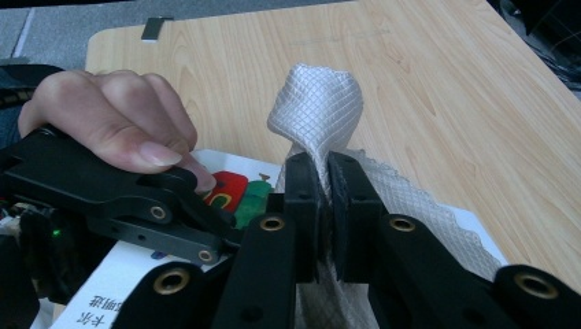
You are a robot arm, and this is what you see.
Query: Give the depth of the spot at (439, 93) relative to the camera.
[A] 76.0 centimeters
[B] 37.0 centimeters
[C] 18.0 centimeters
[D] 8.8 centimeters
Result: B
Query: I need to know: is the spot at (329, 243) nearer the camera than the spot at (229, 91) is?
[A] No
[B] Yes
Result: B
Query: Please tell me the depth of the spot at (147, 59) as seen from the camera.
[A] 78.4 centimeters
[B] 163.4 centimeters
[C] 18.0 centimeters
[D] 37.6 centimeters
Result: D
Query: how far away is the spot at (272, 230) from the camera in this shot
[A] 1.9 centimeters
[B] 6.9 centimeters
[C] 3.7 centimeters
[D] 1.0 centimeters
Result: B
Query: In this picture, how far from the camera is the spot at (421, 81)?
[A] 62.2 centimeters
[B] 37.9 centimeters
Result: B
Query: How far is the spot at (229, 195) from where the picture was taken?
[A] 14.3 centimeters
[B] 22.5 centimeters
Result: A
Query: Please estimate how far the spot at (439, 93) lies from the spot at (421, 81).
[A] 2.7 centimeters
[B] 5.4 centimeters
Result: A
